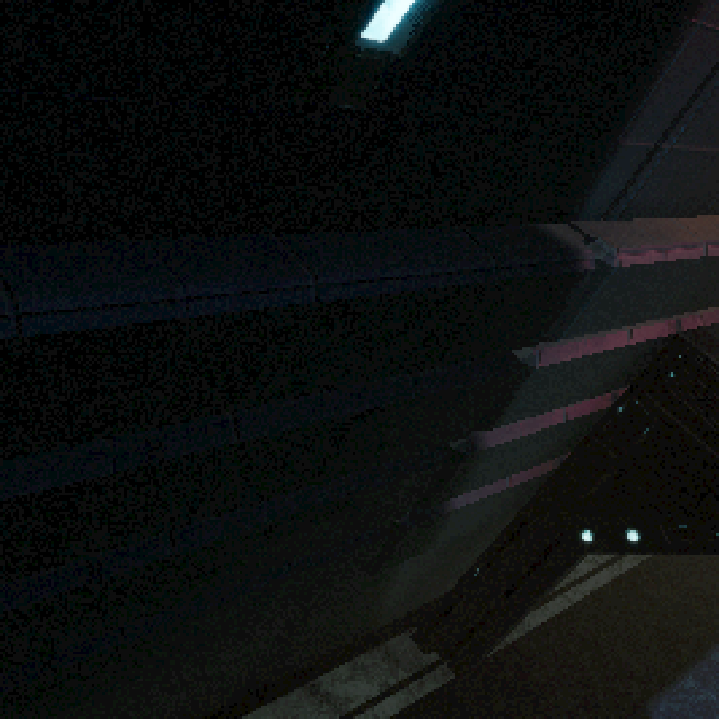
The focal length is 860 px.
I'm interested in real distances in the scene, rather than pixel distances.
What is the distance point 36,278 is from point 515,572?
811 centimetres

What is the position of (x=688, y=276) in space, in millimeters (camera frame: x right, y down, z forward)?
(2557, -697, 7416)

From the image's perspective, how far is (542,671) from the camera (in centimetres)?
1166

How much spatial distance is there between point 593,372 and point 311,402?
3628 mm

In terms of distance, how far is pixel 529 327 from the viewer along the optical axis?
19.5ft

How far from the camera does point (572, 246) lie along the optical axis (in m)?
5.83

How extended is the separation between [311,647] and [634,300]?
4955mm

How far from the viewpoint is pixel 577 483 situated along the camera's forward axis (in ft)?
30.2

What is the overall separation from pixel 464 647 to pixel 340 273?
25.3 ft

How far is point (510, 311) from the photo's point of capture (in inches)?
217

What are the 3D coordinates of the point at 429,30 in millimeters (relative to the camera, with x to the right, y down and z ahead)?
(265, -1314, 3442)

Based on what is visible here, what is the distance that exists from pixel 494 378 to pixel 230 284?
307 centimetres

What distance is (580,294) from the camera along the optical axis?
629 cm

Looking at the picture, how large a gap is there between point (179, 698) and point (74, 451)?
4.80m

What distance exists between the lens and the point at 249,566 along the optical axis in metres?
5.82

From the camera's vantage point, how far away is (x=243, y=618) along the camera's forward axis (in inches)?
257

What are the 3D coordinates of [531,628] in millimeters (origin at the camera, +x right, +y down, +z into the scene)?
(2141, 3482, 12154)

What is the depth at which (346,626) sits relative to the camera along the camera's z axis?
9638mm

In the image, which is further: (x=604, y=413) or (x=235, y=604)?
(x=604, y=413)
